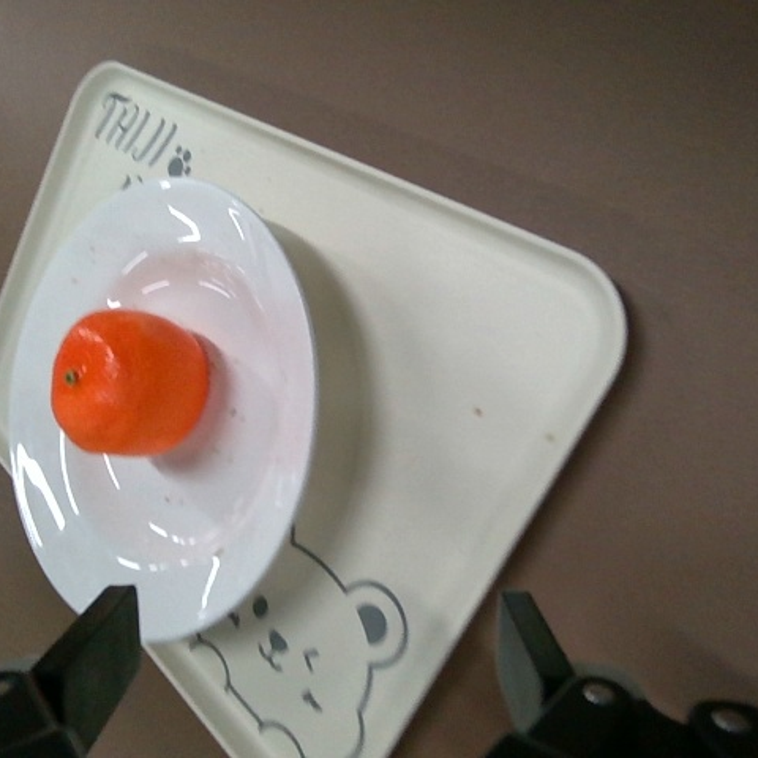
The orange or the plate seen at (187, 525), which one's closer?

orange

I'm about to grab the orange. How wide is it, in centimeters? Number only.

6.7

